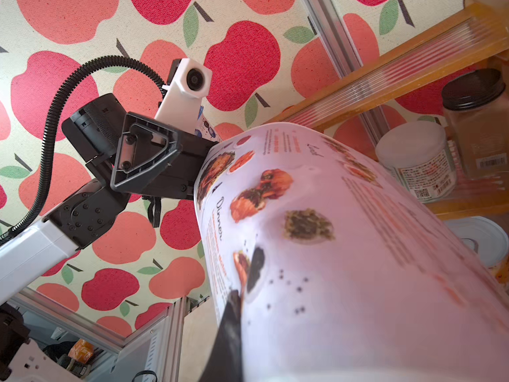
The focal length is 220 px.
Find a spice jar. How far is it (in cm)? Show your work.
Location: (479, 121)
Endpoints: (466, 73), (500, 172)
Size in pixels = √((500 - 466)² + (172 - 73)²) = 105 px
True size ≈ 10.5 cm
Depth = focal length · true size / size in pixels = 220 · 10.5 / 105 = 22.0 cm
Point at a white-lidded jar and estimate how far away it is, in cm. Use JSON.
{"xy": [414, 164], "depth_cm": 24.9}
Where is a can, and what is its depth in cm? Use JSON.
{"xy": [483, 249], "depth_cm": 27.3}
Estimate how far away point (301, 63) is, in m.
0.500
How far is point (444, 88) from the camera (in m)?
0.239
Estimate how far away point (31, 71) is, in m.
0.441
